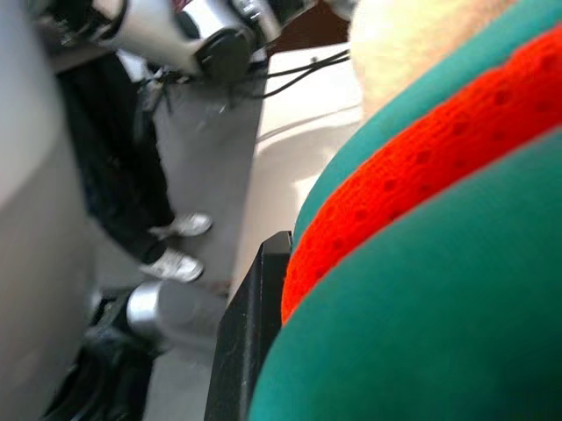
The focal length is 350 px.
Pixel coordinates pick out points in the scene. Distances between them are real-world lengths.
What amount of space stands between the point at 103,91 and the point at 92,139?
12.3 centimetres

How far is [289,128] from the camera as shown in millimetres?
426

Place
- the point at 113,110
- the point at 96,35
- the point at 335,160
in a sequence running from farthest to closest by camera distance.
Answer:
the point at 113,110
the point at 96,35
the point at 335,160

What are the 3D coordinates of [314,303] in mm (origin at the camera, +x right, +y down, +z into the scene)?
(6, 15, 57)

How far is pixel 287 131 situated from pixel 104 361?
31.2 cm

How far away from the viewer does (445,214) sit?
0.05m

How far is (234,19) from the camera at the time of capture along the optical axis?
0.996ft

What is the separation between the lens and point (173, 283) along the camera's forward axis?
43.6cm

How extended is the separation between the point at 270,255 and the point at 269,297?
11 millimetres

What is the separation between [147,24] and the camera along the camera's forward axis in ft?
0.91

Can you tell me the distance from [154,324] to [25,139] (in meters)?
0.27

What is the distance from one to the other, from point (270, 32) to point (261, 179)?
5.74 inches

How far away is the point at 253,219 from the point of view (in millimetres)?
343

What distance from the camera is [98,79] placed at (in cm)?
84.9

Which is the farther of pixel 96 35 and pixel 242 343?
pixel 96 35

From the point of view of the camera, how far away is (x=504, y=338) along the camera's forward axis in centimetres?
4.7

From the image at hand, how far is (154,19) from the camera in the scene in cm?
27.7

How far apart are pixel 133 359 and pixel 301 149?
0.28m

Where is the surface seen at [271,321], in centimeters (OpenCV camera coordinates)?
(-0.1, 2.1, 6.6)

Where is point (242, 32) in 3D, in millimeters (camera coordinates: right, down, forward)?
(-30, -157, 303)

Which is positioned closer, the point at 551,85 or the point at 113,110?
the point at 551,85

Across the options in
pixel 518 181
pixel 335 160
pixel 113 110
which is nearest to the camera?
pixel 518 181

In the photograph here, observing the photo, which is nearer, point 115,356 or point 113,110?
point 115,356
